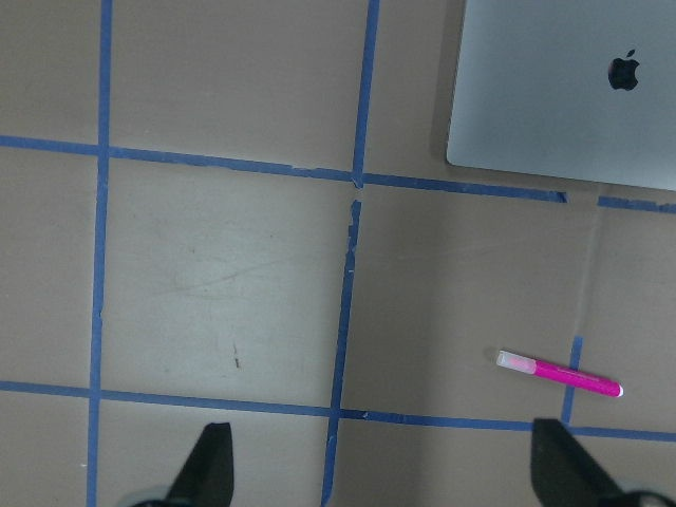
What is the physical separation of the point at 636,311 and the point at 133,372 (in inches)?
20.03

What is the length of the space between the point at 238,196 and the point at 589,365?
1.291ft

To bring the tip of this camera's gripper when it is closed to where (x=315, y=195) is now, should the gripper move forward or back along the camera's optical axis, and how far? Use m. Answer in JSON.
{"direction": "forward", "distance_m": 0.307}

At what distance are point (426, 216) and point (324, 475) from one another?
0.941 ft

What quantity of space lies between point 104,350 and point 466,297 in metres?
0.36

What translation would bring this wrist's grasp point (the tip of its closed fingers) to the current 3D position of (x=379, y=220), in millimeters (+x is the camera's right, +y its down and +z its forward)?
(25, -92, 313)

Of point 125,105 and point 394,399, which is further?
point 394,399

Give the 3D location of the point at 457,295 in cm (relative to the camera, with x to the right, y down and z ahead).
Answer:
(11.6, 3.9, 48.6)

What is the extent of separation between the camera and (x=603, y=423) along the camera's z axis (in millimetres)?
512

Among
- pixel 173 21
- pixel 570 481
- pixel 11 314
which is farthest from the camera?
pixel 11 314

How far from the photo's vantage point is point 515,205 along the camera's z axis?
0.47 m

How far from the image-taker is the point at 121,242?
46.8 cm

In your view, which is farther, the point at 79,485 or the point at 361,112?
the point at 79,485

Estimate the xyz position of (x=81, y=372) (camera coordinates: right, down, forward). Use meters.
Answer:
(-0.256, 0.116, 0.484)

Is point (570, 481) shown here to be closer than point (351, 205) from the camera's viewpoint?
Yes

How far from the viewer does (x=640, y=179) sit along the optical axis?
0.47m

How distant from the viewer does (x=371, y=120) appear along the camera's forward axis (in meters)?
0.46

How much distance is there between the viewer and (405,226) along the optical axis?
47.5cm

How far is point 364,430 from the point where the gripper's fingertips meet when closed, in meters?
0.36

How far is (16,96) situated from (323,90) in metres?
0.28

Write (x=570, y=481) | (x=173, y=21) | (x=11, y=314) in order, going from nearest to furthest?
(x=570, y=481)
(x=173, y=21)
(x=11, y=314)

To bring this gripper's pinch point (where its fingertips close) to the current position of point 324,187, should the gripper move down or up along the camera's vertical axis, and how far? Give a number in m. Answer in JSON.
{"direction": "up", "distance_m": 0.122}

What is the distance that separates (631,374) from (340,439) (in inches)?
12.12

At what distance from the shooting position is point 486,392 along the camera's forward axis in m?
0.50

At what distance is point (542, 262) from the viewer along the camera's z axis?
0.48 metres

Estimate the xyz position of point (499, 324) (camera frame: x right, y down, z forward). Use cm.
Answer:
(15.9, 7.0, 49.2)

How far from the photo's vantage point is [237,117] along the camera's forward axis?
455 mm
